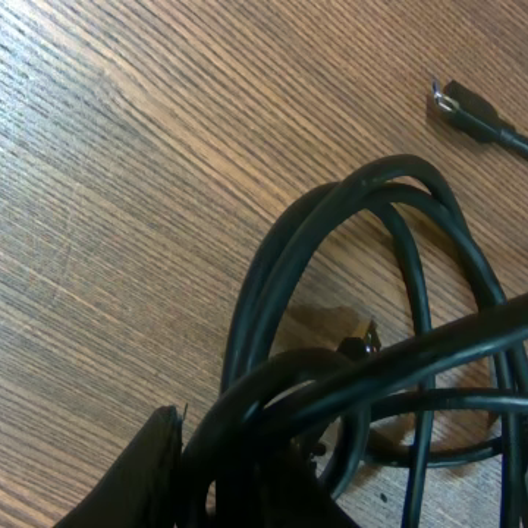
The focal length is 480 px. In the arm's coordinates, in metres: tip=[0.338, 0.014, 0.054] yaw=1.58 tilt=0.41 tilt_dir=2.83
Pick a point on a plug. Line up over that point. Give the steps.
Plug: at (467, 110)
Spot straight below the gripper: (213, 433)
Offset right in the image ≈ 0.096 m
Offset up in the image ≈ 0.085 m
Image right, in the arm's axes = (cos(yaw), sin(yaw)) = (cos(1.58), sin(1.58)) = (-0.009, 1.000)
Image up, in the arm's axes = (-sin(yaw), cos(yaw)) = (-1.000, -0.009)
Move = offset right × image right + offset up × image up = 0.096 × (-0.009, 1.000) + 0.085 × (-1.000, -0.009) = (-0.086, 0.095) m
Target = tip + move = (0.338, 0.014) + (-0.086, 0.095) = (0.252, 0.109) m
Distance to move = √((-0.086)² + 0.095²) = 0.128 m
Lined up to begin with (within 0.02 m)? 0.128 ≥ 0.02, so no
